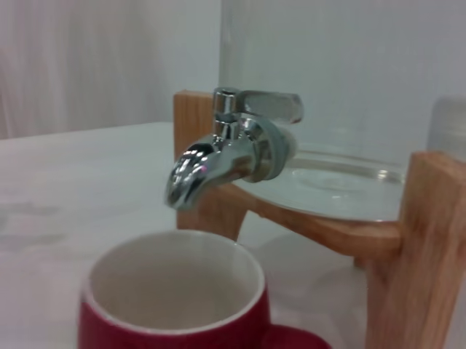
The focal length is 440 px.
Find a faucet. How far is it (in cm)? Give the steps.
Position in the image: (226, 150)
Opposite edges: (206, 136), (278, 174)
Apparent span = sqrt((278 - 206)^2 + (174 - 136)^2) = 81 px
Actual span: about 4.1 cm
Distance = focal length * actual span / apparent span = 440 * 4.1 / 81 = 22.3 cm
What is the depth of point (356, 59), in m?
0.195
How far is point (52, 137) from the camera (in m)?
0.641
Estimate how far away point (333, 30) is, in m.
0.192
